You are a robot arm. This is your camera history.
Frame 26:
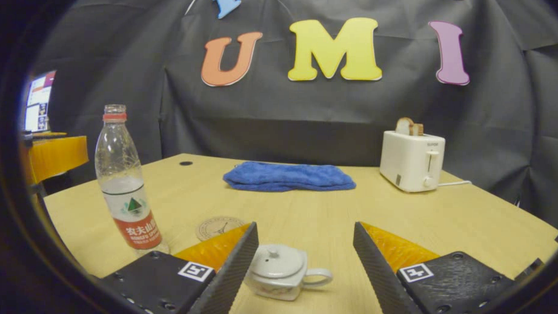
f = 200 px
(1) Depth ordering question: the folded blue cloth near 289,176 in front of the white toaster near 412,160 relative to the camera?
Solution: No.
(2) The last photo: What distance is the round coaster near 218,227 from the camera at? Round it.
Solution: 30 cm.
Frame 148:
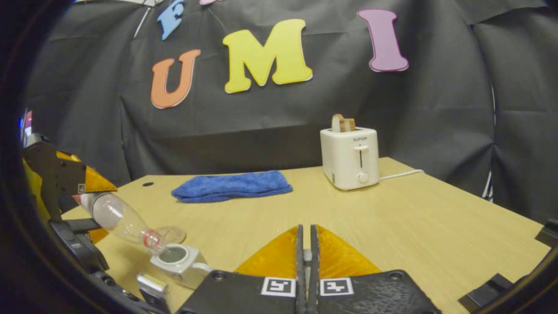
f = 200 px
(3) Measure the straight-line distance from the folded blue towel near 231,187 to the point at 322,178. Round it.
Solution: About 29 cm, straight-line.
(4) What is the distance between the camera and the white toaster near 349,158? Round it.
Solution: Roughly 48 cm from the viewpoint.
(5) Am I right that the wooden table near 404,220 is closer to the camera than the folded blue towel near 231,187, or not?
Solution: Yes.
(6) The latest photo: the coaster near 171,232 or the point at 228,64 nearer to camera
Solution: Looks like the coaster near 171,232.
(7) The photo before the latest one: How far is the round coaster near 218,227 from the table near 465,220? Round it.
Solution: approx 47 cm
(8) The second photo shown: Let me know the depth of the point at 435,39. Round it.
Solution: Maybe 48 cm.
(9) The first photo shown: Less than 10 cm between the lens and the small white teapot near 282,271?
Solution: No.
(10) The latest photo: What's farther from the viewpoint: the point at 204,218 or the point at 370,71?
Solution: The point at 370,71 sits farther back.
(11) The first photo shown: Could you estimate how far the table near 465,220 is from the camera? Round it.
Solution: It's about 25 cm away.
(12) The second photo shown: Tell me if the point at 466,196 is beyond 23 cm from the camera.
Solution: Yes.
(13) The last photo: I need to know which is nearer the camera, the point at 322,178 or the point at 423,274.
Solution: The point at 423,274 sits closer.
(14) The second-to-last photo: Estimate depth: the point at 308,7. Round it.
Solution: Estimated at 68 cm.
